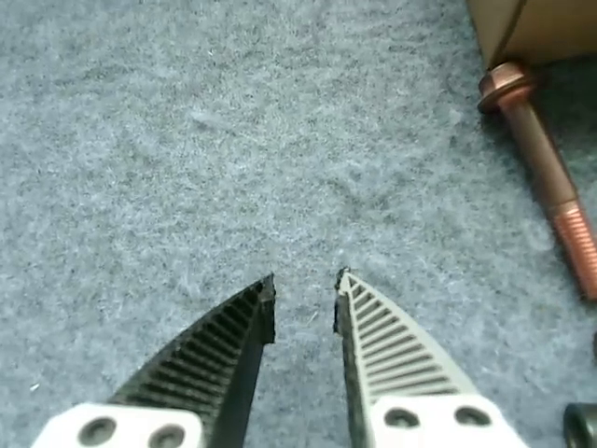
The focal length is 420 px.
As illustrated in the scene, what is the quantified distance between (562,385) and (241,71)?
0.148 m

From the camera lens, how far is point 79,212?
164 millimetres

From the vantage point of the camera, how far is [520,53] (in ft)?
0.425

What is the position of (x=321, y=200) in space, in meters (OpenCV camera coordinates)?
(0.008, -0.008, 0.145)

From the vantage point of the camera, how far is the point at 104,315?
6.05 inches

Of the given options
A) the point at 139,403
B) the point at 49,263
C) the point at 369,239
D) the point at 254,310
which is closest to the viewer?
the point at 139,403

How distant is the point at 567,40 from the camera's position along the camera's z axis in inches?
4.93

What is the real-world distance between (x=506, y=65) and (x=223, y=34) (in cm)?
10.4

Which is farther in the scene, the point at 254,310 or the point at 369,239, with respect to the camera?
the point at 369,239

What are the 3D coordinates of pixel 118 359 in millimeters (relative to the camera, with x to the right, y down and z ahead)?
(-63, 48, 149)

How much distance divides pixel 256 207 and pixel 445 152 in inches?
2.61

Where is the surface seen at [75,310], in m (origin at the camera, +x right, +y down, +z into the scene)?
(-0.083, 0.032, 0.157)

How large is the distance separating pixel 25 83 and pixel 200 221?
0.351ft

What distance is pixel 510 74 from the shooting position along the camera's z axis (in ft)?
0.411

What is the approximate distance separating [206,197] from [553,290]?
0.117 meters

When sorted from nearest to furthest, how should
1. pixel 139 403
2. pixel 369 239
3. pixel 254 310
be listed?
pixel 139 403 → pixel 254 310 → pixel 369 239

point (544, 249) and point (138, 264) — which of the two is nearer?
point (544, 249)

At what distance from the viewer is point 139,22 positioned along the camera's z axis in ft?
0.579

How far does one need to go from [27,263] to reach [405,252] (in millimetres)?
143

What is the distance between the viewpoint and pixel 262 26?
164 mm

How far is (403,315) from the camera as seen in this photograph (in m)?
0.107

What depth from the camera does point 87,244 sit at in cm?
16.1

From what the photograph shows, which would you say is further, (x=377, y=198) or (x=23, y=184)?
(x=23, y=184)
